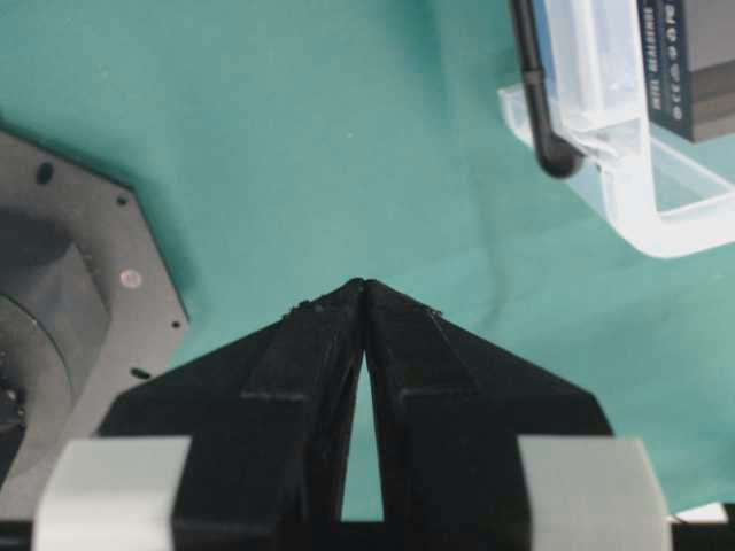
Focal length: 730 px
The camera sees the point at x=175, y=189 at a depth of 41cm.
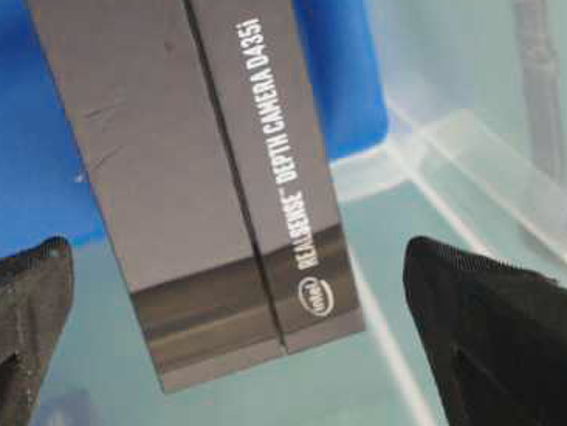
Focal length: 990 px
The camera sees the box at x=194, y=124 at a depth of 21cm.
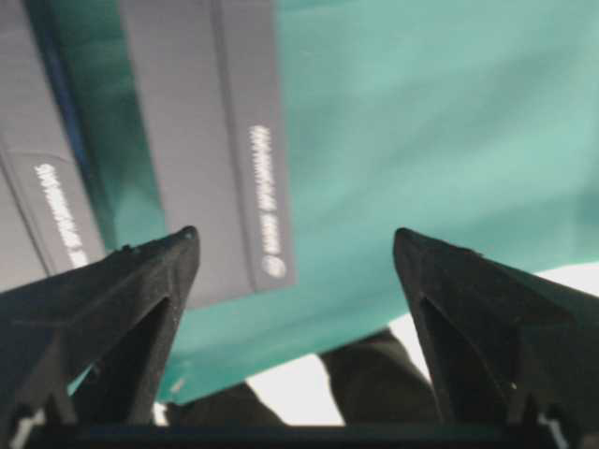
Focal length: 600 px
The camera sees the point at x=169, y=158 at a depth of 23cm.
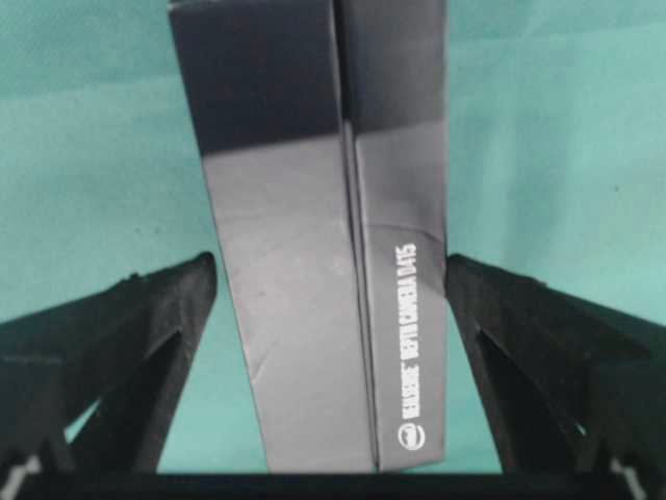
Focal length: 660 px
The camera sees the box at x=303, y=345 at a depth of 16cm.
